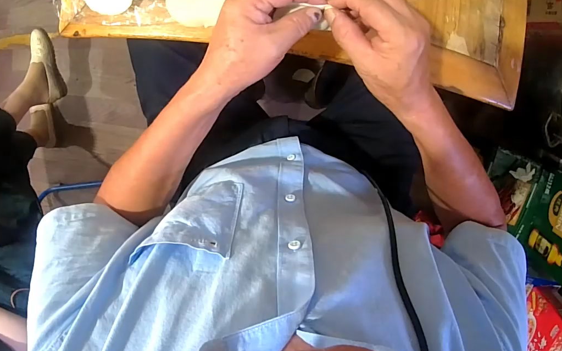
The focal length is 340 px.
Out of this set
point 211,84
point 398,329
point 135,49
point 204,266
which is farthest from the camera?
point 135,49

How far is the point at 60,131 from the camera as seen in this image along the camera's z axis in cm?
106.5

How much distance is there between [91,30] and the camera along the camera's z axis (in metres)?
0.37

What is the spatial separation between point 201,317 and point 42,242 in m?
0.21

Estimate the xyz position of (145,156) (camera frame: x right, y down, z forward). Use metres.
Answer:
(-0.136, -0.019, 0.320)

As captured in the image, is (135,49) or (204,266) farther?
(135,49)

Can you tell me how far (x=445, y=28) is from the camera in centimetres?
37.7

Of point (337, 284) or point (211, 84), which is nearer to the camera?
point (337, 284)

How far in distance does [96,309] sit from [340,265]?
0.615ft

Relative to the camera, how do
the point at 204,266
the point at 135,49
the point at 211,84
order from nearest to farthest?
the point at 204,266 → the point at 211,84 → the point at 135,49

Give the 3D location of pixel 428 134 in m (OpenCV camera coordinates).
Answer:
(0.146, -0.039, 0.310)

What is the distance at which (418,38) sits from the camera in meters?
0.24

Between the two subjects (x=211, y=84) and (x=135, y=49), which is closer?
(x=211, y=84)

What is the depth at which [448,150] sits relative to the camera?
325 millimetres

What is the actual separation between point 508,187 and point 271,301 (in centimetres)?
95.0

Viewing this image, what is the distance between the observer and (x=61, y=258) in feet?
0.83

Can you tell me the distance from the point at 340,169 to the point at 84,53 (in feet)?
3.40

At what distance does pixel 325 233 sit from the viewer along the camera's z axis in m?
0.29

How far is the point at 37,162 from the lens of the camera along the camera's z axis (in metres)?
1.10

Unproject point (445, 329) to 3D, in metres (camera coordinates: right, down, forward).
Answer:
(0.127, 0.112, 0.212)

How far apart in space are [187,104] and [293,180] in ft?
0.47

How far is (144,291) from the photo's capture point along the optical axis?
0.22 meters

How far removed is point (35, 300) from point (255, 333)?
7.69 inches
